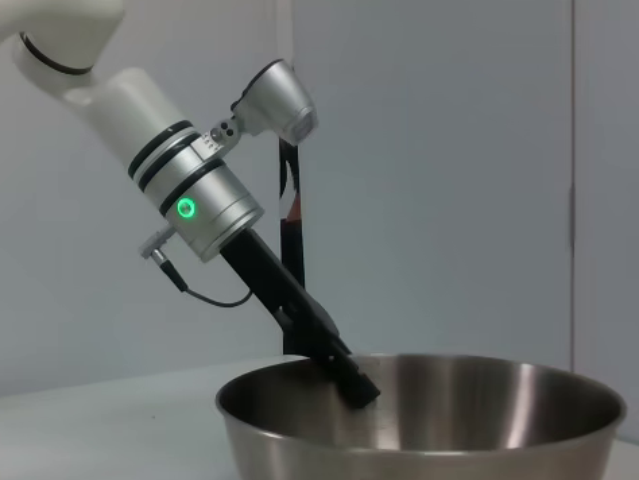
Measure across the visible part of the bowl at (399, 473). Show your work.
Real size: about 18.3 cm
Endpoints: (240, 473), (601, 473)
Size in the image = 601 - 240 = 361 px
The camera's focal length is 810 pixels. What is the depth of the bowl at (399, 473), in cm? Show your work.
Distance = focal length * real size / size in the image = 810 * 18.3 / 361 = 41.1 cm
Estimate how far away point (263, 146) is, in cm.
100.9
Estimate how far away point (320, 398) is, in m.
0.56
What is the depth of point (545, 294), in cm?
70.6
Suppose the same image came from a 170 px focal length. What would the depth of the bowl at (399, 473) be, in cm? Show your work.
Distance = focal length * real size / size in the image = 170 * 18.3 / 361 = 8.6 cm
